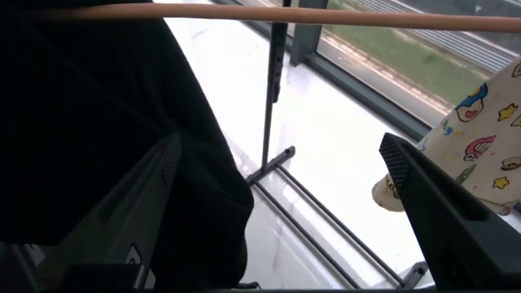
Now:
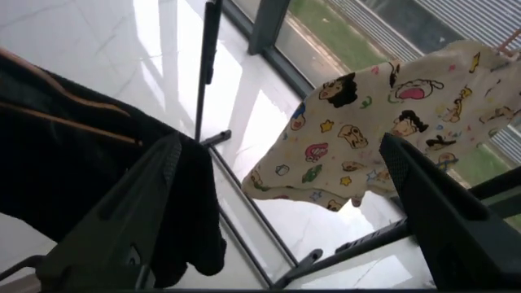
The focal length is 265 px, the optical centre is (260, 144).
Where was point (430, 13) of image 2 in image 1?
out of view
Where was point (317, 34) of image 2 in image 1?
[338, 33]
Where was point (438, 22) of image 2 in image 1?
out of view
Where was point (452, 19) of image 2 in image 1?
out of view
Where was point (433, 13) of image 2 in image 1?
out of view
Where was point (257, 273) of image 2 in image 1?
out of view
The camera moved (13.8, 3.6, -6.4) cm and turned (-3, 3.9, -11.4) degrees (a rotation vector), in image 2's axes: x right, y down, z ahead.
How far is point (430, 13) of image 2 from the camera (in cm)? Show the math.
In image 1: out of view, so can't triangulate
Estimated depth ≈ 113.6 cm
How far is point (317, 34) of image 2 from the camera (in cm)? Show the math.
In image 1: (338, 33)
Lens distortion: small
With the camera's turn undone = (338, 33) rotated by (3, -3.9, 11.4) degrees = (342, 35)
Shift in x = 342 - 317 = 25 px
Pixels from centre = 342 - 260 = 82 px
Depth = (focal length × move right - pixels from centre × move ahead) / shift = (265 × 13.8 - 82 × (-6.4)) / 25 = (3657 - (-524.8)) / 25 = 4181.8 / 25 = 167.3 cm
